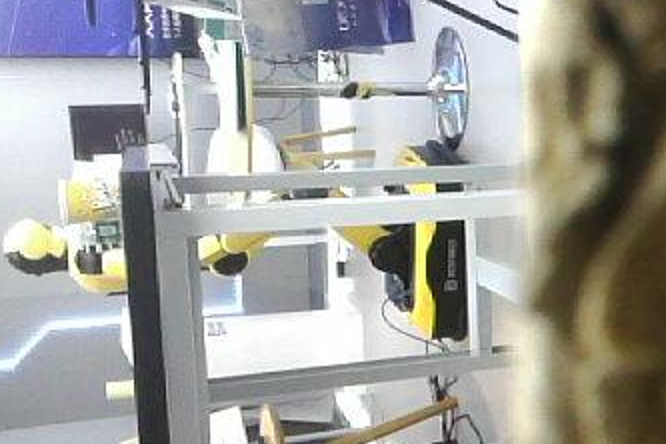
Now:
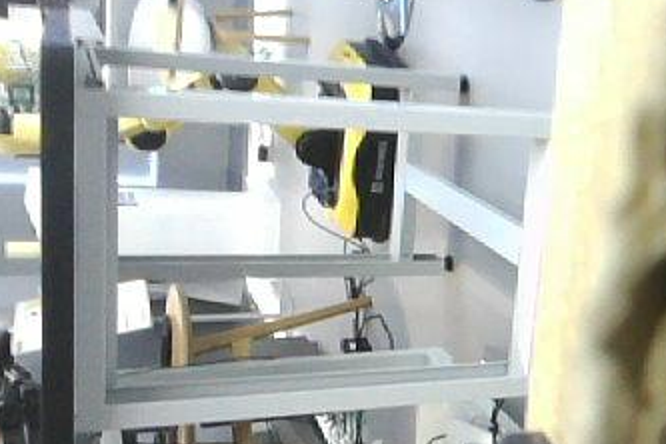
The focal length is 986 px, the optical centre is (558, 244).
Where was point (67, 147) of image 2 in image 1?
[151, 273]
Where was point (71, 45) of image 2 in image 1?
[147, 171]
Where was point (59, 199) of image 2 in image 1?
[147, 325]
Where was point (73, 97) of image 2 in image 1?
[153, 222]
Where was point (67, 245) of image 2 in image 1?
[158, 372]
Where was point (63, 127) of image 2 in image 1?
[146, 254]
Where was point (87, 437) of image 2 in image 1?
out of view
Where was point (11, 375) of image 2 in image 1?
out of view
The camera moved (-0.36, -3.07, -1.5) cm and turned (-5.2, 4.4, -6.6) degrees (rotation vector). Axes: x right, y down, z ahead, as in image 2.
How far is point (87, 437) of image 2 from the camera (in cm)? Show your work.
Match in image 1: out of view, so can't triangulate
Estimated depth ≈ 183.7 cm
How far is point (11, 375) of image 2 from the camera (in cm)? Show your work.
Match in image 1: out of view, so can't triangulate
Estimated depth ≈ 220.6 cm
